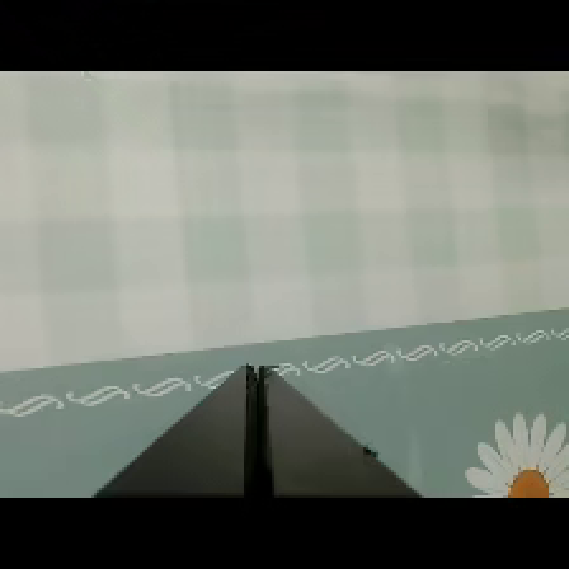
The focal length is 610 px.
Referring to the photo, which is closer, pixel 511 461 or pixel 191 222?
pixel 191 222

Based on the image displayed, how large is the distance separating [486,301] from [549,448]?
121mm

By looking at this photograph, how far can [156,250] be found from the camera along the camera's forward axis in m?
0.339

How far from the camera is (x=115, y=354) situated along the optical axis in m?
0.327

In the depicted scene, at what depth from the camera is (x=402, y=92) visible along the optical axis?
410 mm

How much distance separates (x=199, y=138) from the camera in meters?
0.352

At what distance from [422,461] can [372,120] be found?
0.742ft

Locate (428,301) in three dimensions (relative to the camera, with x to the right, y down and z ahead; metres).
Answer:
(0.109, 0.004, 0.409)

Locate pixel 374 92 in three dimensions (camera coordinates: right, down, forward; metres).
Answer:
(0.072, -0.133, 0.402)

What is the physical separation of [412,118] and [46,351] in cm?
27.7

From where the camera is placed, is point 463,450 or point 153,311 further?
point 463,450

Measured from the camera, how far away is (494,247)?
434 mm

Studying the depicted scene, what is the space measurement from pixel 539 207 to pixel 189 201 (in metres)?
0.269

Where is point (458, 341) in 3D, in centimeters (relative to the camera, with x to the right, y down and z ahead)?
(13.2, 3.2, 41.7)

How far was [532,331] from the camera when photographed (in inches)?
17.46

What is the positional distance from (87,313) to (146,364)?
1.64 inches

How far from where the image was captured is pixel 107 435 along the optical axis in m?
0.324

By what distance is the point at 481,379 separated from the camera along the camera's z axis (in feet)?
1.388

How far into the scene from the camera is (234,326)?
355 mm
